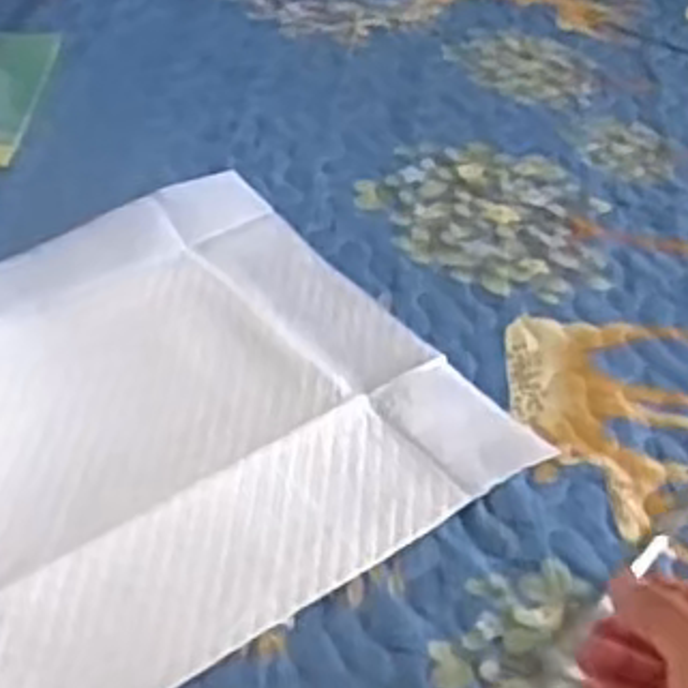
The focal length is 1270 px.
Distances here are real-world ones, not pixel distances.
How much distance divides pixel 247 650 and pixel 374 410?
0.159 m

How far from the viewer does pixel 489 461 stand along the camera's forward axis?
674 mm

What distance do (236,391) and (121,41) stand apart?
426 millimetres

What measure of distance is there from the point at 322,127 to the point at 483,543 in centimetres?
39.8

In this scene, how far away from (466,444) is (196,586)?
0.167 m

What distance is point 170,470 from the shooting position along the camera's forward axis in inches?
25.72

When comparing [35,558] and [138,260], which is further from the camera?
[138,260]

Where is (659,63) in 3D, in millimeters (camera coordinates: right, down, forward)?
(270, -241, 1064)

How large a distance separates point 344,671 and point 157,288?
0.278m

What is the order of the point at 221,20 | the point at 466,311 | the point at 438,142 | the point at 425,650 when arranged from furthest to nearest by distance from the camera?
the point at 221,20, the point at 438,142, the point at 466,311, the point at 425,650

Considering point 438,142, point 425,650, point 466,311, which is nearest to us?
point 425,650

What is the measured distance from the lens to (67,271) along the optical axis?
763 millimetres

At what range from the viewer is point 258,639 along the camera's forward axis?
58.8cm

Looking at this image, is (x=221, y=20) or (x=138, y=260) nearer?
(x=138, y=260)

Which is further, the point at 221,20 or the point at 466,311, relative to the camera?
the point at 221,20

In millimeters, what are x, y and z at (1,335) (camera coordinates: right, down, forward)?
(-190, -5, 708)

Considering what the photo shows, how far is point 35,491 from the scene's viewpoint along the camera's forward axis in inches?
24.93

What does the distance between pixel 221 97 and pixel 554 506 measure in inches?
17.46

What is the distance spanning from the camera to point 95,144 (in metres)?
0.882

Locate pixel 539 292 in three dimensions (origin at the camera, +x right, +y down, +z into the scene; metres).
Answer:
(0.124, -0.033, 0.800)

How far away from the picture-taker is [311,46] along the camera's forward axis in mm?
1026

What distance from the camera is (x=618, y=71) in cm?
104.0

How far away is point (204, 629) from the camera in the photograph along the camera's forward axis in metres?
0.585
